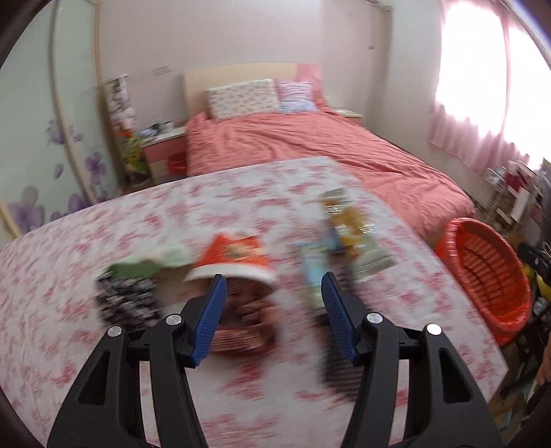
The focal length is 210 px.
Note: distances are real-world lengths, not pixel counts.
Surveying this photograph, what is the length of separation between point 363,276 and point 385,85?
10.726 ft

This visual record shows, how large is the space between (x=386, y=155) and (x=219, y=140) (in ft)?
3.643

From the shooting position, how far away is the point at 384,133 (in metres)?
2.646

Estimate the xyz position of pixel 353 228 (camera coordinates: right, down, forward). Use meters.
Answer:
(0.096, 0.004, 0.246)

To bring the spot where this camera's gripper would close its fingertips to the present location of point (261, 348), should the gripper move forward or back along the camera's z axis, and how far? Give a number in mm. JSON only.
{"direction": "forward", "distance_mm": 30}

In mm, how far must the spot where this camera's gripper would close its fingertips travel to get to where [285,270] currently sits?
122

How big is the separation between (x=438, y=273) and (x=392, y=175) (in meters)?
0.905

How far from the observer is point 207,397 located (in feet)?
0.451

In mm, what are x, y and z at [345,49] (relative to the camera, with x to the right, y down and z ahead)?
(888, -2221, 1885)

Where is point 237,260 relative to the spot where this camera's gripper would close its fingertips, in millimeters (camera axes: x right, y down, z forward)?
(-38, 0, 80)

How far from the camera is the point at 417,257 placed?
0.846 feet

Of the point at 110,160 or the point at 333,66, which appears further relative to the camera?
the point at 333,66

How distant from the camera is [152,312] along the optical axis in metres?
0.175

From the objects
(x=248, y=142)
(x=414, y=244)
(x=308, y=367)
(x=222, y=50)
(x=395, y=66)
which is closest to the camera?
(x=308, y=367)

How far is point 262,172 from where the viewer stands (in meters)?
0.432

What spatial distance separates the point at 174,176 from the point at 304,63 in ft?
6.225

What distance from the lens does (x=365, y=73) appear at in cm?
218.6

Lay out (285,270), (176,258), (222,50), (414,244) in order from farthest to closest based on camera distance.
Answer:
(222,50)
(414,244)
(285,270)
(176,258)

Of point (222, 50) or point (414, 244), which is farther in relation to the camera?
point (222, 50)

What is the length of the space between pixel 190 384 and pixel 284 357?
9.5cm

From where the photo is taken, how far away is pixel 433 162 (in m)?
2.045

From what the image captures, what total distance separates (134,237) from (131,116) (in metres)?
1.977

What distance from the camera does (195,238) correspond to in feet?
0.955

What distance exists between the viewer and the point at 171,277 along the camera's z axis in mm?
226

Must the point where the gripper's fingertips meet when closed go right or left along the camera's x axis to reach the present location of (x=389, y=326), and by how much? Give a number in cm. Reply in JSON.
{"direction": "right", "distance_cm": 4.3}

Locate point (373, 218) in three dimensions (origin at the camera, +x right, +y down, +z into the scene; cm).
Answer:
(16.1, -1.2, 32.3)

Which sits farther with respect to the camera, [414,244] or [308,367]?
[414,244]
